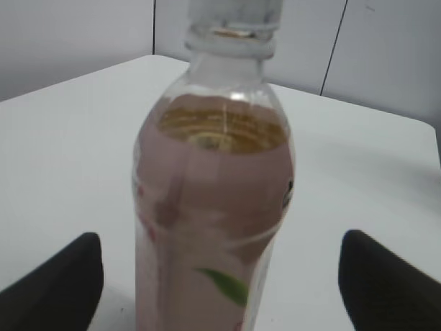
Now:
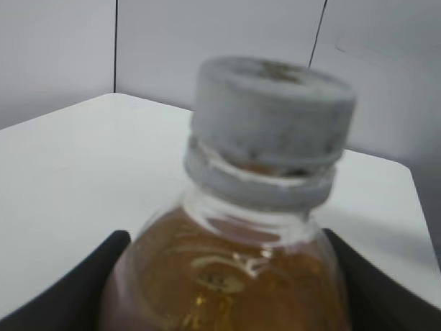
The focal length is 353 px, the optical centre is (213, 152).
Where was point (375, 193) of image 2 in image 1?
[389, 146]
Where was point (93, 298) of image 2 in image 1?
on the gripper
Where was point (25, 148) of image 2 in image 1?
[78, 98]
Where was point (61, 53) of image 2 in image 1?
[106, 16]
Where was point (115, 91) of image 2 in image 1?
[154, 52]
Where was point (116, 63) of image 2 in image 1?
[154, 27]
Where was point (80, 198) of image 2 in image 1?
[124, 137]
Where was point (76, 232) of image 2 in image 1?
[122, 161]
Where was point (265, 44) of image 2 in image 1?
[294, 5]
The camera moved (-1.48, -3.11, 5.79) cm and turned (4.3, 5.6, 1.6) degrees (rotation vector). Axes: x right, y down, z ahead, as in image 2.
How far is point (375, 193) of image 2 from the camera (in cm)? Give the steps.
Match in image 1: (389, 146)
Lens distortion: small
Corrected for the turn = (389, 146) rotated by (-4.3, -5.6, -1.6) degrees = (348, 168)
Parallax in x = 348 - 375 = -27 px
Pixels from centre = 348 - 213 = 135 px
Depth = (focal length * move right - pixels from centre * move ahead) / parallax = (353 * (-1.48) - 135 * 5.79) / (-27) = (-522.44 - 781.65) / (-27) = -1304.09 / (-27) = 48.3 cm
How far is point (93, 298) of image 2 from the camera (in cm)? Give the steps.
Match in image 1: it moves with the camera, so can't triangulate
Estimated depth ≈ 8.6 cm
